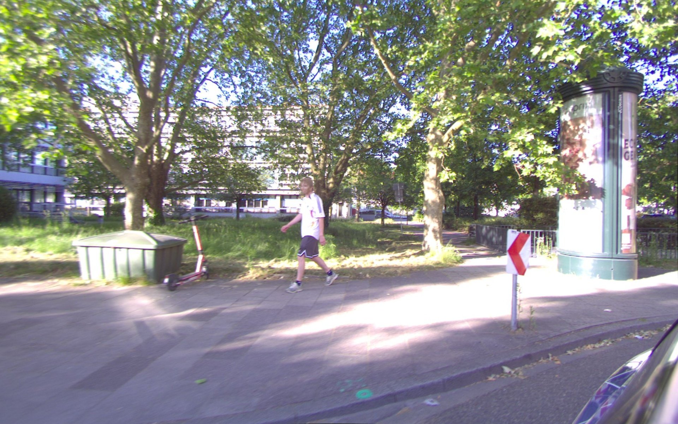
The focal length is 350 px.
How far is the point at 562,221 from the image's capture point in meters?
8.54

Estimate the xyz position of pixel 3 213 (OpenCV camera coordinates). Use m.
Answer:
(-25.14, 0.40, 26.65)

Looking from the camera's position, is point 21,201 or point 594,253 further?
point 21,201

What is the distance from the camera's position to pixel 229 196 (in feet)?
132

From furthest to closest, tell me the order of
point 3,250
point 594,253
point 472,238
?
1. point 472,238
2. point 3,250
3. point 594,253

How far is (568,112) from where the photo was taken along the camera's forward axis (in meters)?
8.32

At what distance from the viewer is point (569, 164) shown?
8.29 meters

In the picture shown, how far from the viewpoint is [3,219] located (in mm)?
26839

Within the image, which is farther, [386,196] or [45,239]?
[386,196]

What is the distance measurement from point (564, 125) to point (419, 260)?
4.73 meters

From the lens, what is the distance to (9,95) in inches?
236

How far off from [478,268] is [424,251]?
2028mm

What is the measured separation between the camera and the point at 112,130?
81.1 feet

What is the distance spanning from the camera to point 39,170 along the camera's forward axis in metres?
35.3

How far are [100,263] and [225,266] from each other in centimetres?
222

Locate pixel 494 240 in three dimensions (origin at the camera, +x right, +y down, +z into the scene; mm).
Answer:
(6259, 1201, 13673)

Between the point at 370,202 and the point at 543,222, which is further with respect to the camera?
the point at 370,202

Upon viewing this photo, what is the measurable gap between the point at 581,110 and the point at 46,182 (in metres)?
44.6

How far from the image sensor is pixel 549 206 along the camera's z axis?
16580 millimetres

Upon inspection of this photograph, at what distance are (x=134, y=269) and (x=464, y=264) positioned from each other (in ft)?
24.5

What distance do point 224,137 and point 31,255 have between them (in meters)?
16.9

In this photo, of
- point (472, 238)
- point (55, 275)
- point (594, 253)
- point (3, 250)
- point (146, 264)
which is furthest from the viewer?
point (472, 238)

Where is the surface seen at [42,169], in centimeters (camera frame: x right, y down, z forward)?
(-3024, -386, 3627)
